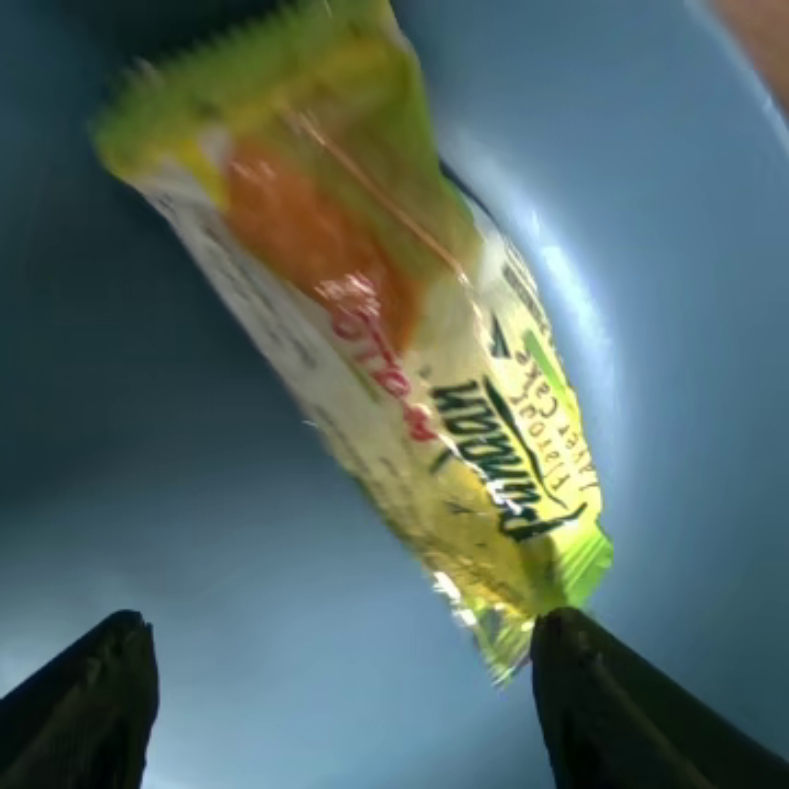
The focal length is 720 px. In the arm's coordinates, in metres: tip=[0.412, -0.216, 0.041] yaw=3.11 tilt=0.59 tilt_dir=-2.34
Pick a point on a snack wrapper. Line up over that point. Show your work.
Snack wrapper: pixel (268, 139)
Where the gripper would land: (241, 567)
Gap right in the image ≈ -0.003 m
Gap up in the image ≈ 0.073 m
Image right, in the arm's axes = (cos(yaw), sin(yaw)) = (cos(3.11), sin(3.11)) = (-1.000, 0.032)
Image up, in the arm's axes = (-sin(yaw), cos(yaw)) = (-0.032, -1.000)
Move = gap right * image right + gap up * image up = -0.003 * (-1.000, 0.032) + 0.073 * (-0.032, -1.000) = (0.001, -0.073) m
New position = tip + move = (0.412, -0.216) + (0.001, -0.073) = (0.413, -0.289) m
Distance to move = sqrt(0.001^2 + (-0.073)^2) = 0.073 m
Lined up to begin with (within 0.02 m)? 0.073 >= 0.02, so no
